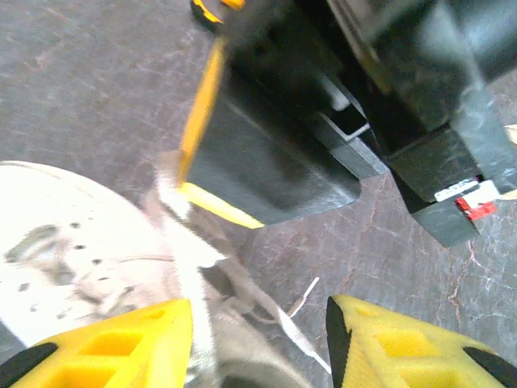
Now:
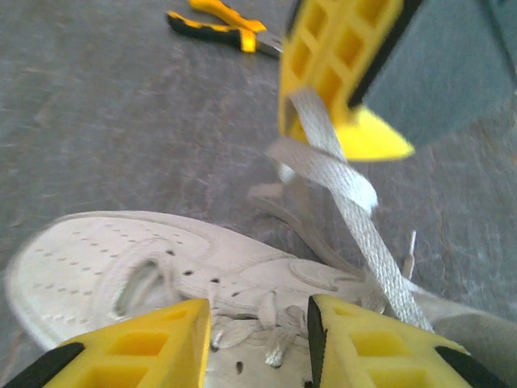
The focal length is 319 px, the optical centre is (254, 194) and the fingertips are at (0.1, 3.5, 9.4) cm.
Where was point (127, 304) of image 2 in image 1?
[18, 255]
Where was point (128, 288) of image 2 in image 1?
[25, 242]
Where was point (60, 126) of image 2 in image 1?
[55, 73]
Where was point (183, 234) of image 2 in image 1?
[99, 211]
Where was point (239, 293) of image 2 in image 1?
[106, 278]
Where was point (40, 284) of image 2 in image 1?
out of view
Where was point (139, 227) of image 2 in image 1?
[66, 193]
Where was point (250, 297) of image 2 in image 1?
[109, 285]
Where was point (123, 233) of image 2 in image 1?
[49, 194]
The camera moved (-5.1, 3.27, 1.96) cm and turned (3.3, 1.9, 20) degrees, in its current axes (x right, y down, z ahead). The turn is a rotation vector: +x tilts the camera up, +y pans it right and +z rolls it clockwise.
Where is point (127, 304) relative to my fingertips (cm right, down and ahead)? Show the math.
In image 1: (18, 255)
Lens distortion: small
Without the rotation = (18, 255) rotated by (-3.3, -1.9, -20) degrees = (37, 359)
Disparity in x = 37 - 127 = -90 px
Pixels from centre = 37 - 254 = -217 px
Depth = (focal length * move right - pixels from centre * move ahead) / disparity = (319 * (-5.1) - (-217) * 1.96) / (-90) = (-1626.9 - (-425.32)) / (-90) = -1201.58 / (-90) = 13.4 cm
Right of the camera = (x - centre x) * depth / focal length = (127 - 254) * 13.4 / 319 = -5.3 cm
Down from the camera = (y - centre y) * depth / focal length = (304 - 194) * 13.4 / 319 = 4.6 cm
Offset = (right, down, depth) - fingertips = (-5.3, 4.6, 13.4) - (0.1, 3.5, 9.4) = (-5.4, 1.1, 4.0) cm
If I closed now, would that point be between the fingertips? no
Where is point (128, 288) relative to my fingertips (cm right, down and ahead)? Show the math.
In image 1: (25, 242)
Lens distortion: small
Without the rotation = (25, 242) rotated by (-3.3, -1.9, -20) degrees = (40, 343)
Disparity in x = 40 - 128 = -88 px
Pixels from centre = 40 - 254 = -214 px
Depth = (focal length * move right - pixels from centre * move ahead) / disparity = (319 * (-5.1) - (-214) * 1.96) / (-88) = (-1626.9 - (-419.44)) / (-88) = -1207.46 / (-88) = 13.7 cm
Right of the camera = (x - centre x) * depth / focal length = (128 - 254) * 13.7 / 319 = -5.4 cm
Down from the camera = (y - centre y) * depth / focal length = (288 - 194) * 13.7 / 319 = 4.0 cm
Offset = (right, down, depth) - fingertips = (-5.4, 4.0, 13.7) - (0.1, 3.5, 9.4) = (-5.5, 0.5, 4.3) cm
If I closed now, would that point be between the fingertips? no
